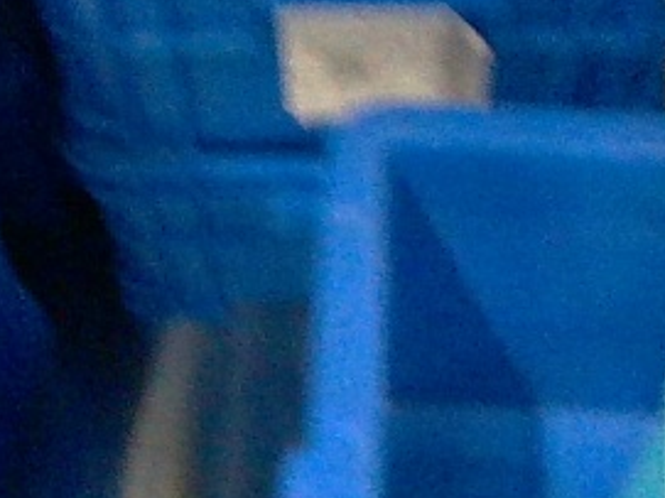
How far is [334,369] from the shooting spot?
0.847 feet

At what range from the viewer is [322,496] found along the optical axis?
0.778 ft

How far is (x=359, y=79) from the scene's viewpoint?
0.470 metres

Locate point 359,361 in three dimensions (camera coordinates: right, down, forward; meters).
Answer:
(0.007, 0.030, 0.260)

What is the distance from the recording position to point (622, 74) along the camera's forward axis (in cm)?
47.9

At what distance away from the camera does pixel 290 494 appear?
0.782 feet

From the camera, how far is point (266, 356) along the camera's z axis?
62.4 centimetres

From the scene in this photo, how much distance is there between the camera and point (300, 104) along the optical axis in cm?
48.3

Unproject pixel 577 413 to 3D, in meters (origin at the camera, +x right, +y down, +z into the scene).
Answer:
(0.105, 0.071, 0.418)

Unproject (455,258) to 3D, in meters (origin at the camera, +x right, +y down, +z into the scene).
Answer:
(0.043, 0.004, 0.344)

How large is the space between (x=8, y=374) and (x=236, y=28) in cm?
26.3

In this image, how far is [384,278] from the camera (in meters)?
0.276

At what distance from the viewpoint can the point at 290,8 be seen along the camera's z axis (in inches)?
16.90

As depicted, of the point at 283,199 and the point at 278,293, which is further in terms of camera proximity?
the point at 278,293

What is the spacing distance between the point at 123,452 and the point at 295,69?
0.866 ft

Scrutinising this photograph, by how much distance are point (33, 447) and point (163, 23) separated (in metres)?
0.286

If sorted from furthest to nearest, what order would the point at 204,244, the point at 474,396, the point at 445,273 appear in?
the point at 204,244, the point at 474,396, the point at 445,273

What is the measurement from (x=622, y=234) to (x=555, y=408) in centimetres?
11.5

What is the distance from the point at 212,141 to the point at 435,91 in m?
0.114

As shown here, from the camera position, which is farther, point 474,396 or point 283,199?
point 283,199

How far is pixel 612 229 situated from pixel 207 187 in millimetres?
256

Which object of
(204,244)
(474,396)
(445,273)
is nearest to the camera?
(445,273)
